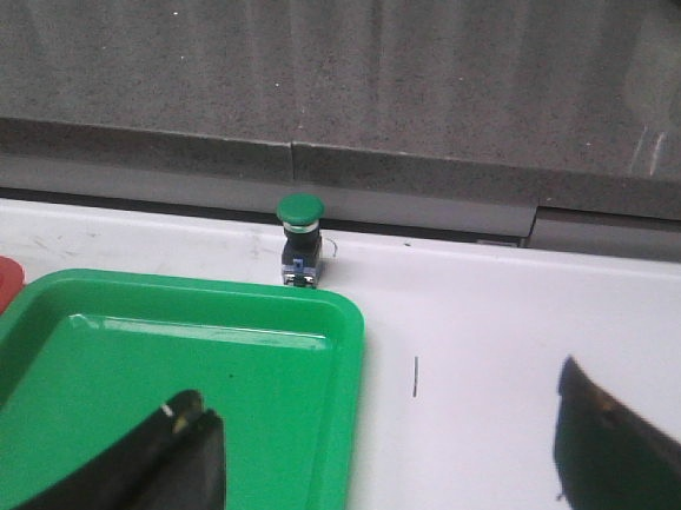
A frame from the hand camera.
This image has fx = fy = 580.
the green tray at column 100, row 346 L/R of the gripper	left
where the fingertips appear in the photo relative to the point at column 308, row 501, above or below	above
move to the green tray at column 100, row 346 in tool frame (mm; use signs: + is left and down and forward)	[+212, +140, +295]
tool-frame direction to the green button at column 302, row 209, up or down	down
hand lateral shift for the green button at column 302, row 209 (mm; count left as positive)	+63
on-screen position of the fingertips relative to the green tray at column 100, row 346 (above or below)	below
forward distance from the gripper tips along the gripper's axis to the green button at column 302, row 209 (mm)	357
